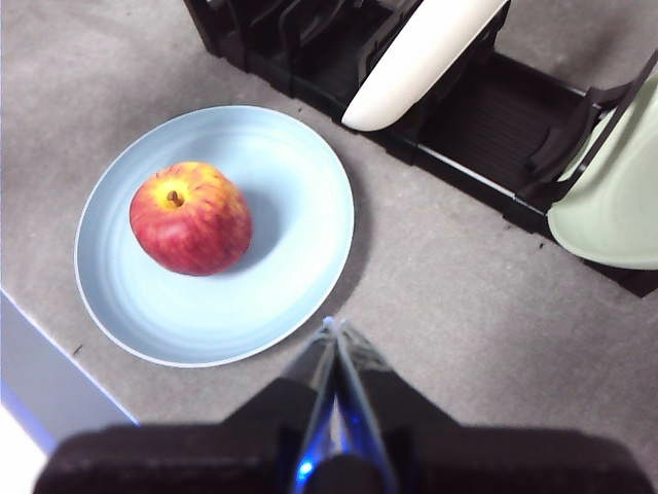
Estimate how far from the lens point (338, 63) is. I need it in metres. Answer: ~0.40m
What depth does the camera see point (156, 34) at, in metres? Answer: ~0.44m
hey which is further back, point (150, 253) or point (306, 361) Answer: point (150, 253)
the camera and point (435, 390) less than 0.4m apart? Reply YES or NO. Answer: YES
